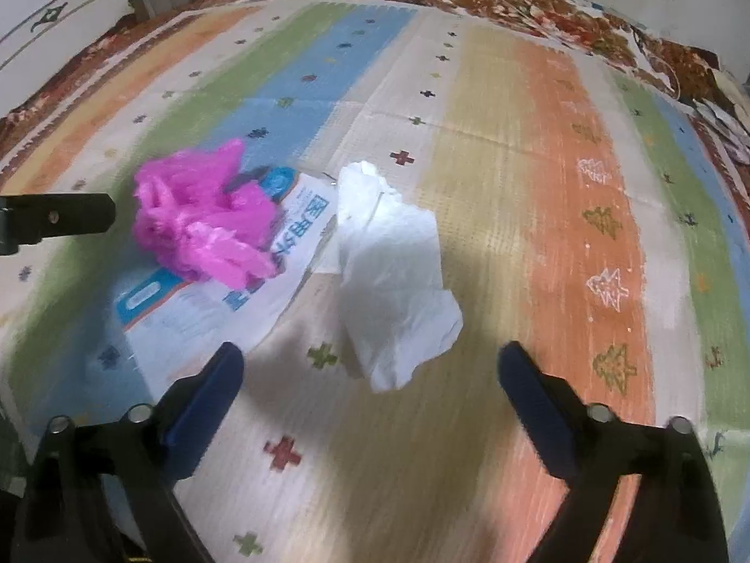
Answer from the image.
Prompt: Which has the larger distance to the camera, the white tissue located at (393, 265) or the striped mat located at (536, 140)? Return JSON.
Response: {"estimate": "striped mat"}

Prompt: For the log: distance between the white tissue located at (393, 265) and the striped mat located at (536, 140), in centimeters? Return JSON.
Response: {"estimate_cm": 23.7}

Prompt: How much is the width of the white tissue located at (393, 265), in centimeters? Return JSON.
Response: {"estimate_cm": 5.7}

